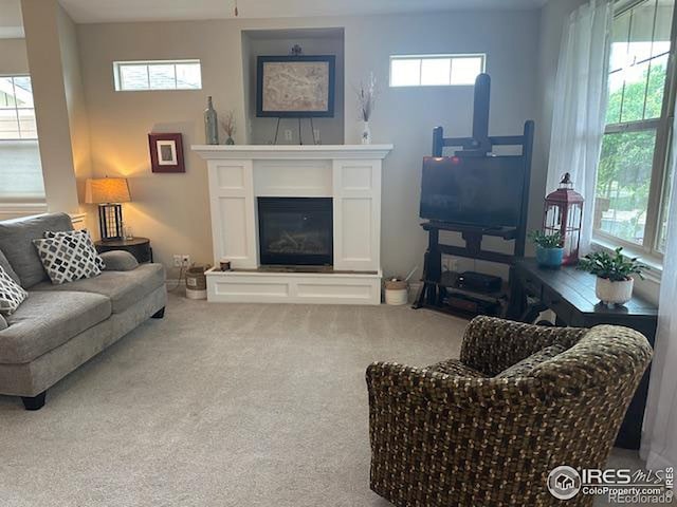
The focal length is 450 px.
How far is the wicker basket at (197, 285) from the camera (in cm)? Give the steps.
Endpoints: (196, 266), (196, 300)
True size ≈ 34.1 cm
Apparent size = 300 - 266 = 34 px
Depth = focal length × true size / apparent size = 450 × 34.1 / 34 = 451.3 cm
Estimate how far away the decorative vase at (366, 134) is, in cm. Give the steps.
Endpoints: (366, 121), (366, 144)
True size ≈ 22.3 cm
Apparent size = 144 - 121 = 23 px
Depth = focal length × true size / apparent size = 450 × 22.3 / 23 = 436.3 cm
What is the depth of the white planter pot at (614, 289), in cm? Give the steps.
Endpoints: (595, 291), (632, 291)
True size ≈ 17.8 cm
Apparent size = 632 - 595 = 37 px
Depth = focal length × true size / apparent size = 450 × 17.8 / 37 = 216.5 cm
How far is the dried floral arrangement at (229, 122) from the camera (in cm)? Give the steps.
Endpoints: (227, 111), (229, 137)
True size ≈ 26.4 cm
Apparent size = √((229 - 227)² + (137 - 111)²) = 26 px
Depth = focal length × true size / apparent size = 450 × 26.4 / 26 = 456.9 cm
